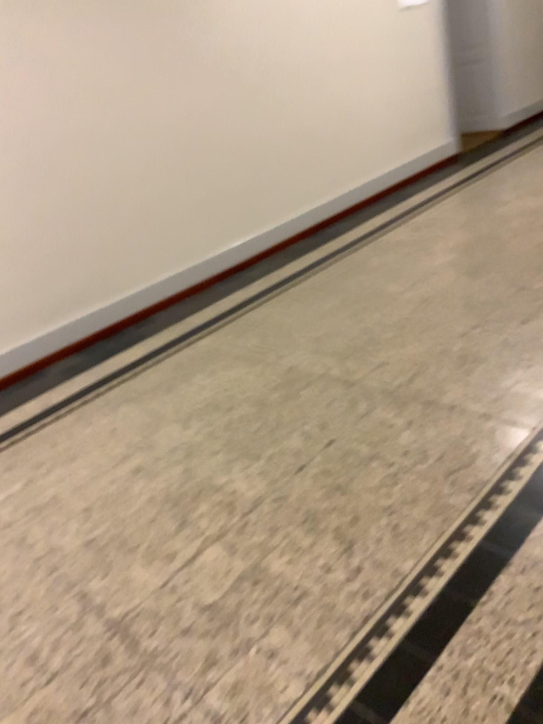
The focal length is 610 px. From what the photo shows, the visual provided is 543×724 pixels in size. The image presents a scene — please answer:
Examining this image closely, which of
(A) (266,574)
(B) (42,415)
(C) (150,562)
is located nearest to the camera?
(A) (266,574)

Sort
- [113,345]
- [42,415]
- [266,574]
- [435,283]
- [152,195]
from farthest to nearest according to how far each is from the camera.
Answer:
1. [152,195]
2. [113,345]
3. [435,283]
4. [42,415]
5. [266,574]

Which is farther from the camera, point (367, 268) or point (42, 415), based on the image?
point (367, 268)

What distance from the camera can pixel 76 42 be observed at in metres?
3.61

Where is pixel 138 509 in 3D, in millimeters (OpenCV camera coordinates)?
(-490, 577, 2260)

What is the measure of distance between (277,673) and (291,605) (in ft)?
0.69

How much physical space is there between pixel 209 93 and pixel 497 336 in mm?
2797

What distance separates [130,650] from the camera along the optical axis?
1.67 m

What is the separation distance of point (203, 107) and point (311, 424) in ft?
9.31

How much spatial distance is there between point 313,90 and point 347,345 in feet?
9.01

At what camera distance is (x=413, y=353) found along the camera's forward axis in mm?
2844

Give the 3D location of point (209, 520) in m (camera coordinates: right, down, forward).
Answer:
(-0.21, 0.58, 2.10)

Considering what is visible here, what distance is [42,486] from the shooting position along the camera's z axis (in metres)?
2.57

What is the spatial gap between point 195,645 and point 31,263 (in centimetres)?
271

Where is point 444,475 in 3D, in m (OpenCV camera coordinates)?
(0.59, 0.41, 2.04)

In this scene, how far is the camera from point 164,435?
270 centimetres

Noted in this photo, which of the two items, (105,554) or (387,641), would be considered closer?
(387,641)

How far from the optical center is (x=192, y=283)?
4.47m

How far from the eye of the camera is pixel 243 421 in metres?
2.64

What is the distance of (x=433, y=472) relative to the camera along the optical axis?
81.4 inches

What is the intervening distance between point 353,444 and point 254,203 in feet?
9.69

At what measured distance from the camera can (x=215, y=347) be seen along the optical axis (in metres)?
3.45

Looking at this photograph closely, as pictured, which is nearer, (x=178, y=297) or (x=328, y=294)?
(x=328, y=294)
